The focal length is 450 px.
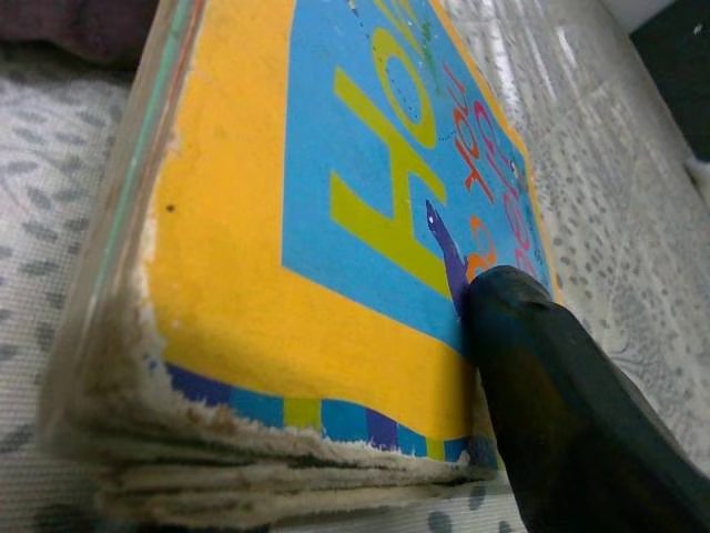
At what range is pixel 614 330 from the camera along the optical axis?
22.3 centimetres

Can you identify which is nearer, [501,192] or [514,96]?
[501,192]

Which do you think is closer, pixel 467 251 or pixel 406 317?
pixel 406 317

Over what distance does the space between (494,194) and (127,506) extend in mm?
137

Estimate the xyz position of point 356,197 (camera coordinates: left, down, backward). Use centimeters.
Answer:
(0.0, -1.2, -7.9)

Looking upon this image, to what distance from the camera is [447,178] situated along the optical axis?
0.123 meters

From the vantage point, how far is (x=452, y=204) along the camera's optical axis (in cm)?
11.8

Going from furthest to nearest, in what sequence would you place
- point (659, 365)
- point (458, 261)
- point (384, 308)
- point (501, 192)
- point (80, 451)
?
point (659, 365) > point (501, 192) > point (458, 261) > point (384, 308) > point (80, 451)

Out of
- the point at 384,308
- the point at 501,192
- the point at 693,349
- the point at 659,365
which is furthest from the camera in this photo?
the point at 693,349

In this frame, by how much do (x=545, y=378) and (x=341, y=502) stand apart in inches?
1.35

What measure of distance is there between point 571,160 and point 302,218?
28.4 cm

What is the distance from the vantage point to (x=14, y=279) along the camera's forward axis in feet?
0.245

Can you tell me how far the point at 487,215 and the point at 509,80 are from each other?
18.4cm

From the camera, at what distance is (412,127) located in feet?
0.375

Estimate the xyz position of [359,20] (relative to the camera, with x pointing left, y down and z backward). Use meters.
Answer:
(-0.001, -0.060, -0.109)

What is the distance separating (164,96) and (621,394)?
0.244ft

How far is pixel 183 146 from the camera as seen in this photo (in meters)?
0.056

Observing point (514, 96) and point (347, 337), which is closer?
point (347, 337)

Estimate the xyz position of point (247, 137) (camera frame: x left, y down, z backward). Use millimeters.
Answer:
(16, -18, -64)

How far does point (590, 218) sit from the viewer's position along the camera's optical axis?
26.9 cm

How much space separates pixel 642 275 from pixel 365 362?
0.288m

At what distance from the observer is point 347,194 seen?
0.077m

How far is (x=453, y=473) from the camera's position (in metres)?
0.076
